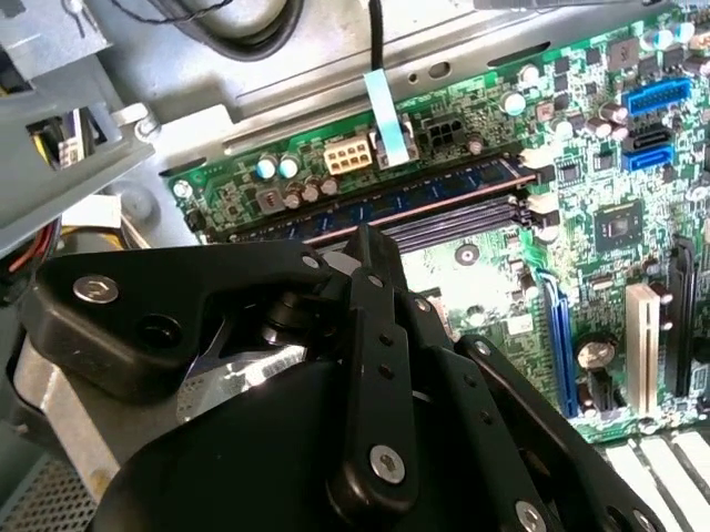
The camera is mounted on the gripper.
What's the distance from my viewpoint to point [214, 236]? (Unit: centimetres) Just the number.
20.9

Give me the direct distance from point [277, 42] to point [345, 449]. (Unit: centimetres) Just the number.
16.9

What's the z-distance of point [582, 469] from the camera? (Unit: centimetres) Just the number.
8.5

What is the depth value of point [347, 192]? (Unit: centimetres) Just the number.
20.0

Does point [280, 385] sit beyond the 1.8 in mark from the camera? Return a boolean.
true

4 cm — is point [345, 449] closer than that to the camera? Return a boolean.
false

